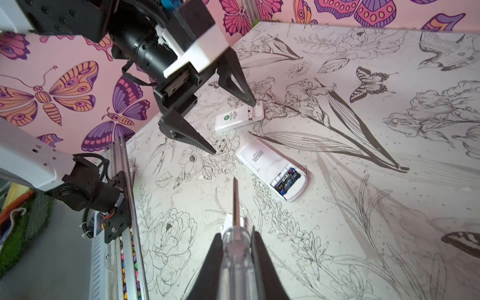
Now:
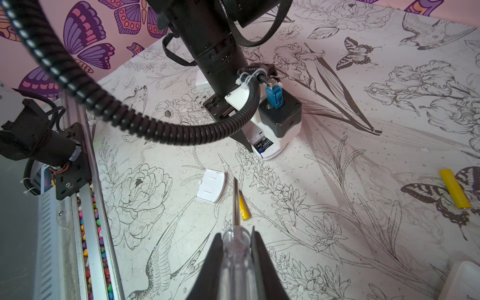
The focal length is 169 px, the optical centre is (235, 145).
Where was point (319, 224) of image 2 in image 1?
[346, 280]
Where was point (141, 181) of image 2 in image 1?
[170, 226]
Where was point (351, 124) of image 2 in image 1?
[372, 161]
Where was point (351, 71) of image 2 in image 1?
[366, 103]
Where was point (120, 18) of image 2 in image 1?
hidden
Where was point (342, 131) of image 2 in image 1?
[363, 169]
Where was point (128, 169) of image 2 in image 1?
[160, 214]
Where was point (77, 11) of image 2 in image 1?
[122, 81]
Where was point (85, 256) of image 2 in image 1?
[125, 299]
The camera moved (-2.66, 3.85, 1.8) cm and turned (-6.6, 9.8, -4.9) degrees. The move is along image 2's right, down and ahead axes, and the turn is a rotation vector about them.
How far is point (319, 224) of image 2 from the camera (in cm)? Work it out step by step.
Match in image 1: (346, 280)
Lens distortion: small, but non-square pixels can throw off triangulation
Estimated depth: about 22.0 cm
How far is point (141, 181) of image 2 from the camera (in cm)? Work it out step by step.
Match in image 1: (170, 226)
Lens distortion: small, but non-square pixels can throw off triangulation
Estimated depth: about 32.2 cm
